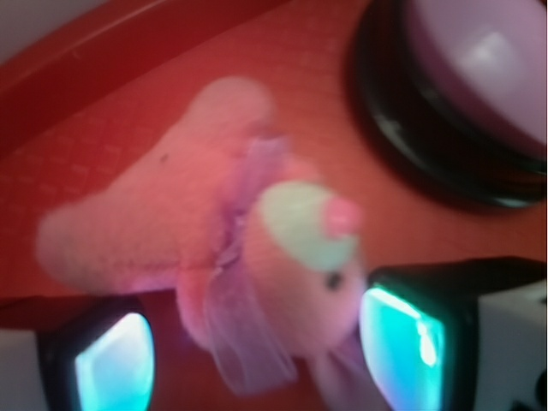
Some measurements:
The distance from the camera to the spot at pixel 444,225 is 83 millimeters.
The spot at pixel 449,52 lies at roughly 67 millimeters from the camera.
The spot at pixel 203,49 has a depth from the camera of 91 millimeters.
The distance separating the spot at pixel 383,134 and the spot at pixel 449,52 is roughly 28 millimeters.
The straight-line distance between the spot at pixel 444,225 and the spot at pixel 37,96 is 126 millimeters.
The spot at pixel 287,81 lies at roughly 90 millimeters from the camera.
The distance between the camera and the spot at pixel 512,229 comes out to 84 millimeters.
